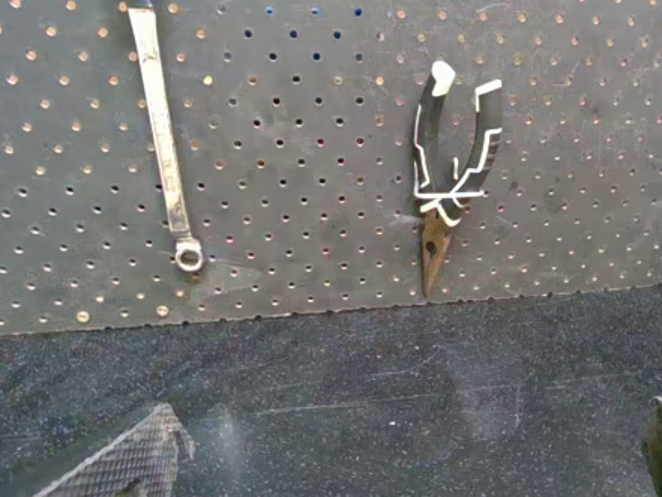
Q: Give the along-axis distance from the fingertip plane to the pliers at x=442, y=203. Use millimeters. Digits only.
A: 232
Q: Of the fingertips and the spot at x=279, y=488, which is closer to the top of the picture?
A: the fingertips
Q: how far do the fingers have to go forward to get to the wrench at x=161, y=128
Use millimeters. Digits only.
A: 208
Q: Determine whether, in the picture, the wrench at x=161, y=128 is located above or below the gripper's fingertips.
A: above
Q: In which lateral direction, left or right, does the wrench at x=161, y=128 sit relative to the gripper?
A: left
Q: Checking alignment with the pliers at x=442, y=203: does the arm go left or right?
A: right
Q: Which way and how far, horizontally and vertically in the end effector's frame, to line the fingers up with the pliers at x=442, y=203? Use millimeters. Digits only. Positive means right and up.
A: 13, -42
